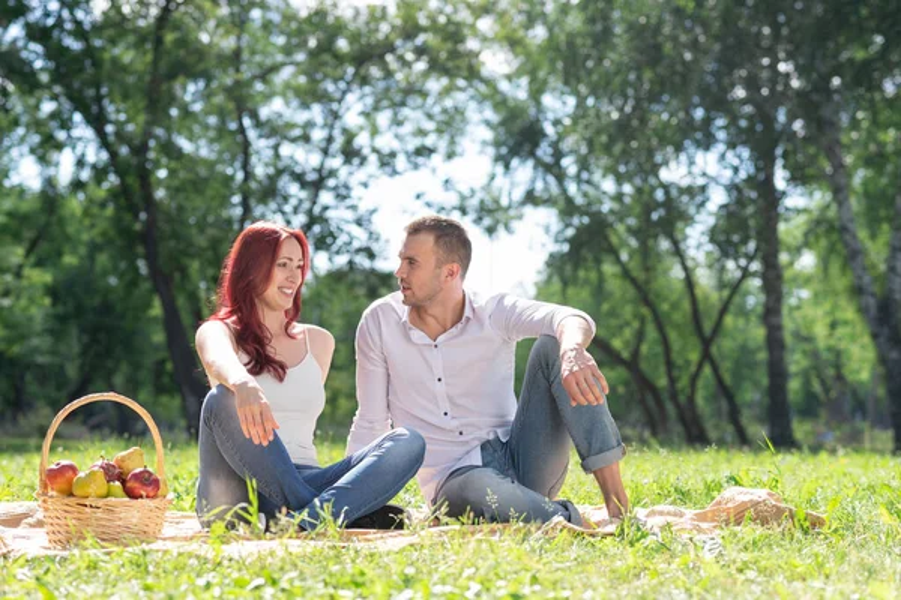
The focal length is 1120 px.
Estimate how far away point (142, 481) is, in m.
5.145
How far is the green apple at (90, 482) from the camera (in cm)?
502.3
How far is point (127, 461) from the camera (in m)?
5.273
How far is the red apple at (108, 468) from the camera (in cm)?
521.1
